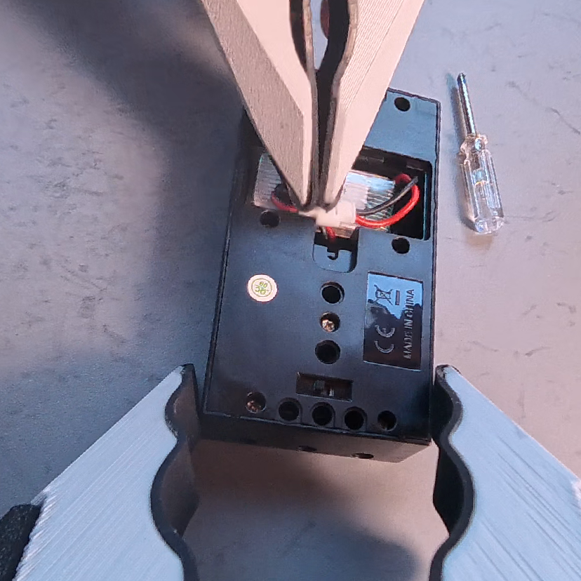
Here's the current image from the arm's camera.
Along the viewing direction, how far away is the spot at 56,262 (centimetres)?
16.4 centimetres
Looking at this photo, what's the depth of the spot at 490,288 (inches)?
7.3 inches
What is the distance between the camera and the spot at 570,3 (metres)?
0.253 metres
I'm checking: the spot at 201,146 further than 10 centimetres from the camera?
Yes
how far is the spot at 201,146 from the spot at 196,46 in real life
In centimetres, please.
3.7 centimetres
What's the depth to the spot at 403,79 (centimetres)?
21.8 centimetres
